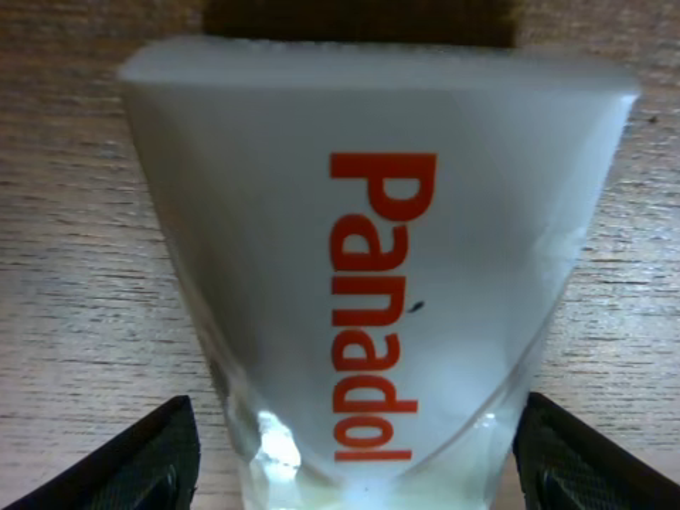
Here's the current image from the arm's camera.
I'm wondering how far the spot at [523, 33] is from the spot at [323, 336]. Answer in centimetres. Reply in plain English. Measured point to point, the spot at [323, 336] and the spot at [523, 33] are 5.3cm apart.
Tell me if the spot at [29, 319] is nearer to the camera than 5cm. Nope.
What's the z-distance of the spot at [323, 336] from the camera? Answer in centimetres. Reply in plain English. The spot at [323, 336] has a depth from the camera of 6.3cm.
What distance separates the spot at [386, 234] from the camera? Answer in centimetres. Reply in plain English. From the lens, the spot at [386, 234] is about 5.6cm away.
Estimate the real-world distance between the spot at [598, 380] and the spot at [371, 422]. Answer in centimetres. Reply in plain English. As the crow flies, the spot at [598, 380] to the spot at [371, 422] is 6.9cm.
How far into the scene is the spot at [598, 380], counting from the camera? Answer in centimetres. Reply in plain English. The scene depth at the spot at [598, 380] is 10.8cm.
